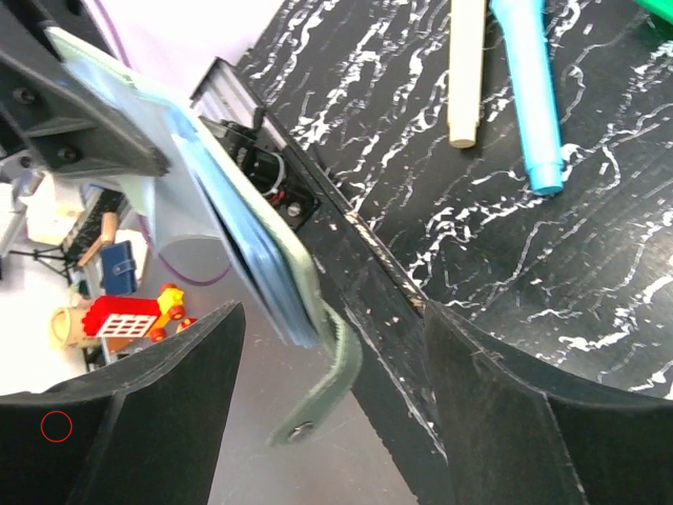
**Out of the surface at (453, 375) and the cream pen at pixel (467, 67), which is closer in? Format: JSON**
{"result": "surface at (453, 375)"}

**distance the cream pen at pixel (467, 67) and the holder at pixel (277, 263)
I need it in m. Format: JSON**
{"result_m": 0.392}

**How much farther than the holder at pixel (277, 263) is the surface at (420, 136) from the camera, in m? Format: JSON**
{"result_m": 0.354}

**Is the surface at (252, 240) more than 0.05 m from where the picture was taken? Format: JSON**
{"result": true}

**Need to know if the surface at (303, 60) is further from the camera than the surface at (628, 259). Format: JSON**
{"result": true}

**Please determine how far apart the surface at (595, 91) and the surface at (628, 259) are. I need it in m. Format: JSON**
{"result_m": 0.158}

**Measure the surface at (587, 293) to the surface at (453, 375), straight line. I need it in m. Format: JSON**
{"result_m": 0.303}

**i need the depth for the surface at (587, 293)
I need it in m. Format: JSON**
{"result_m": 0.351}

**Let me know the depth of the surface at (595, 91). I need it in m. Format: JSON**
{"result_m": 0.374}

